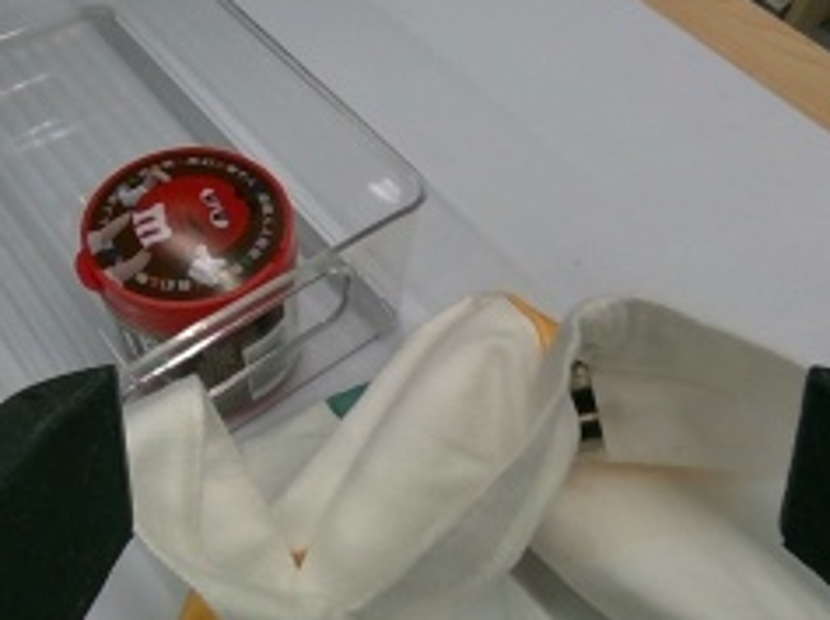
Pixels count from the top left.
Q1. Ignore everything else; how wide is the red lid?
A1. approx. 2.6 in

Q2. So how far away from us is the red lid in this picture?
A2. approx. 9.1 in

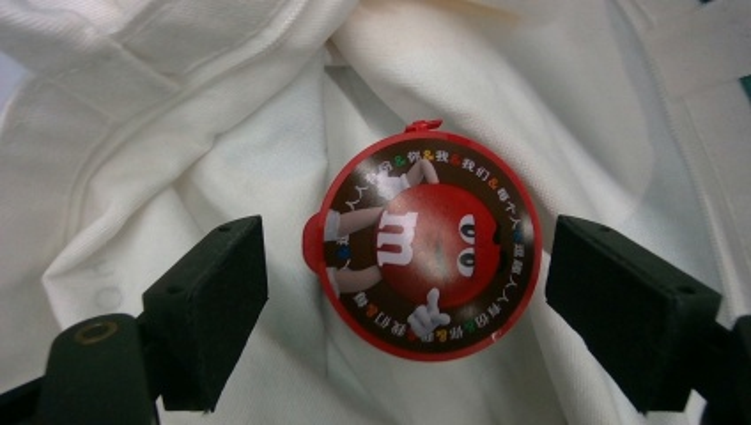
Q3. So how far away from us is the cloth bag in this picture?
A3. approx. 5.3 in

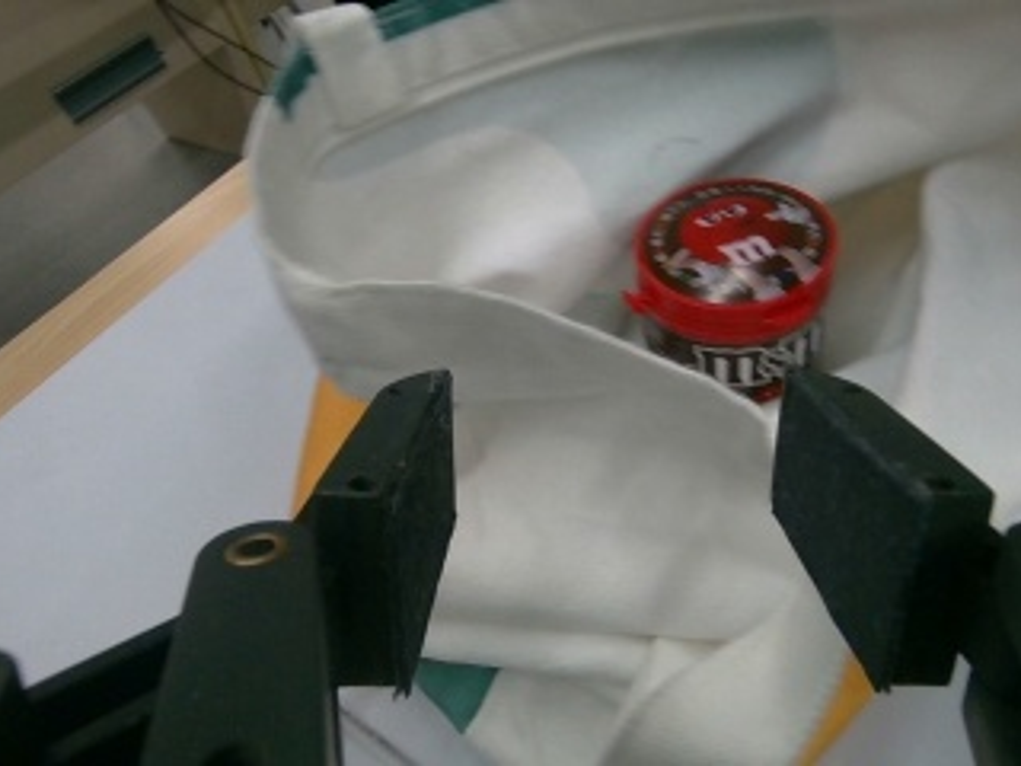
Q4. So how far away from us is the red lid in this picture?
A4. approx. 8.6 in

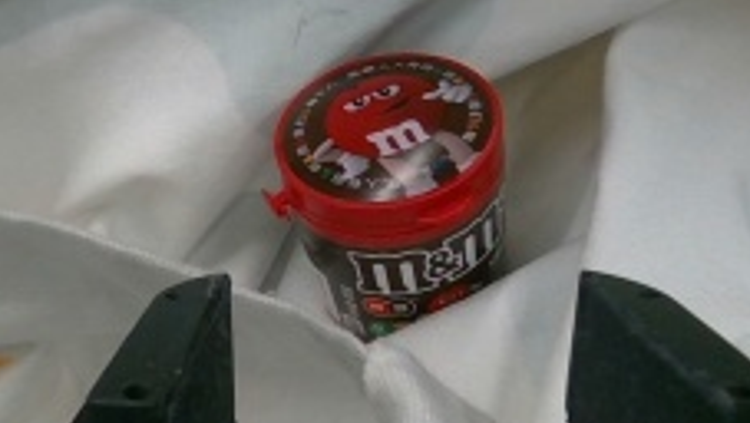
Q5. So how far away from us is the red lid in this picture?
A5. approx. 7.6 in

